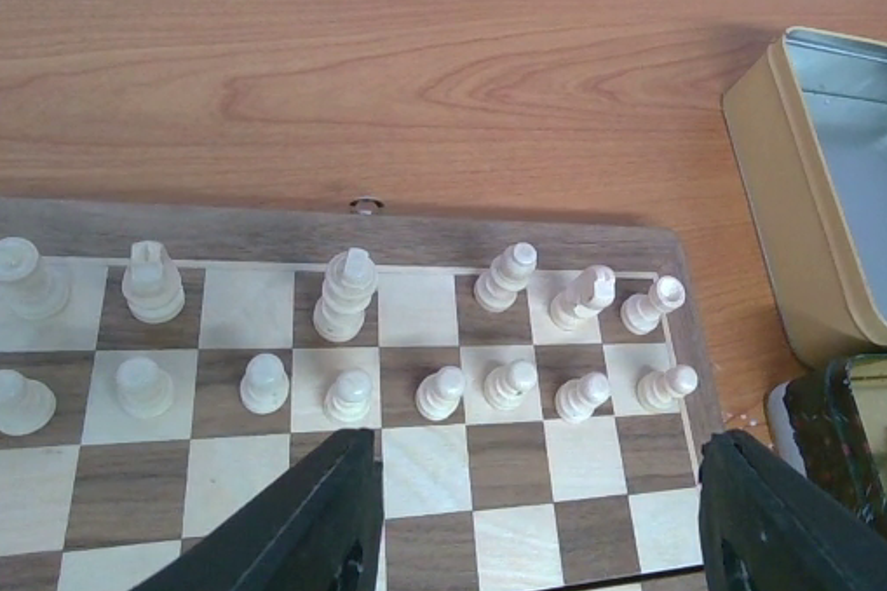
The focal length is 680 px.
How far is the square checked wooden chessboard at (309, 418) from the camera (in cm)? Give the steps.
True size: about 24.1 cm
Edge pixels: (53, 418), (718, 418)
Apparent size = 718 - 53 = 665 px
Distance = focal length * true size / apparent size = 680 * 24.1 / 665 = 24.6 cm
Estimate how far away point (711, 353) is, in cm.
33.2
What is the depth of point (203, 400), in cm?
22.4
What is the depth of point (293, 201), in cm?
29.3
